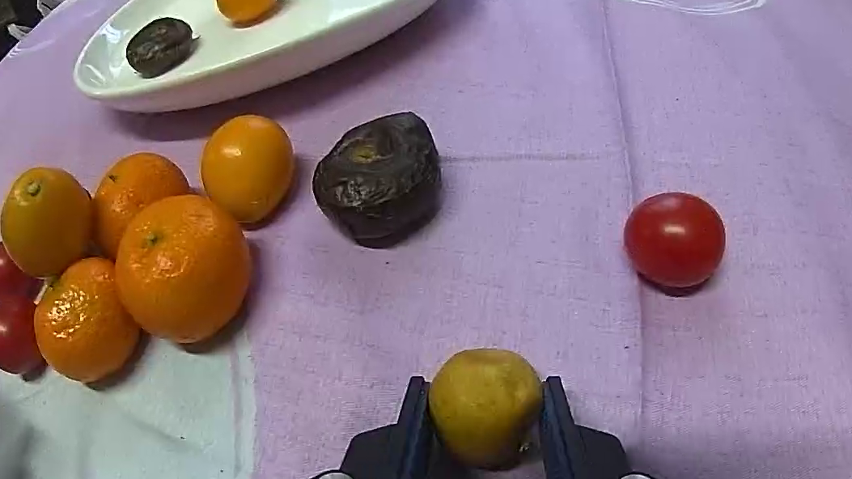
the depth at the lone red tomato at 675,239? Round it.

Approximately 0.13 m.

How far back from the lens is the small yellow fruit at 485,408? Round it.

0.11 m.

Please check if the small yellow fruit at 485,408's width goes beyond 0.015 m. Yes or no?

yes

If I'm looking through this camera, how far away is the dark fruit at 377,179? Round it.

It's about 0.15 m away.

